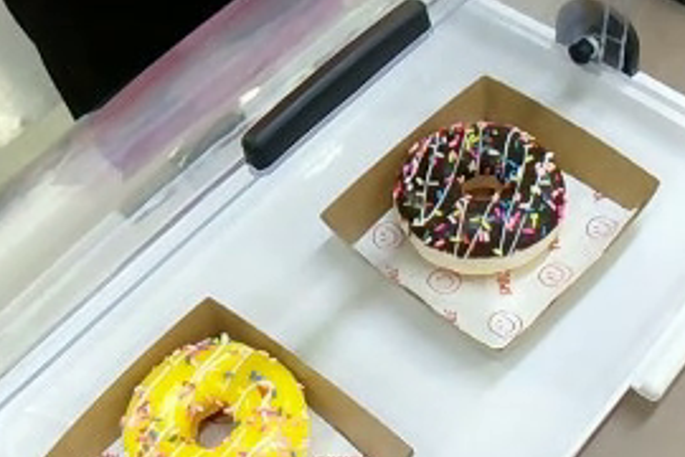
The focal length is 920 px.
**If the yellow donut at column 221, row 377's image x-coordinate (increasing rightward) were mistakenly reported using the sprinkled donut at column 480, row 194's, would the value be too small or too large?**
too large

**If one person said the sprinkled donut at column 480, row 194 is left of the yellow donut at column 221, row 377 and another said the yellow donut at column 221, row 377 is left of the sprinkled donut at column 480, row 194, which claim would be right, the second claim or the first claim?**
the second claim

